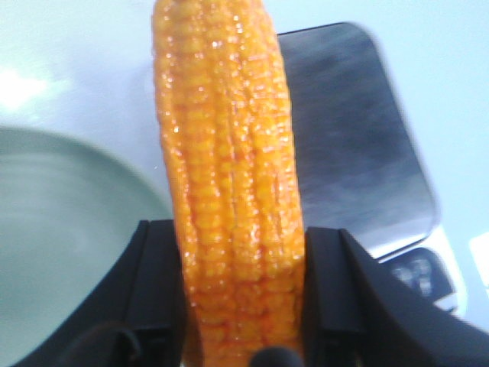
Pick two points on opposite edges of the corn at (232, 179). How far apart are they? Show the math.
Physical size ~ 3.3 cm
Endpoints: (170, 186), (295, 173)
Apparent size = sqrt((295 - 170)**2 + (186 - 173)**2) = 126 px
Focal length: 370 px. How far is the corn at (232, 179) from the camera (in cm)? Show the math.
Depth = focal length * physical size / apparent size = 370 * 3.3 / 126 = 9.7 cm
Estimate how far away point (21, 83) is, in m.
0.218
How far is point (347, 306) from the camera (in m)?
0.083
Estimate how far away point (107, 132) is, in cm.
22.3
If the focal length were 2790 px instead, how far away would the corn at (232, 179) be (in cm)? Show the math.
Depth = focal length * physical size / apparent size = 2790 * 3.3 / 126 = 73.1 cm
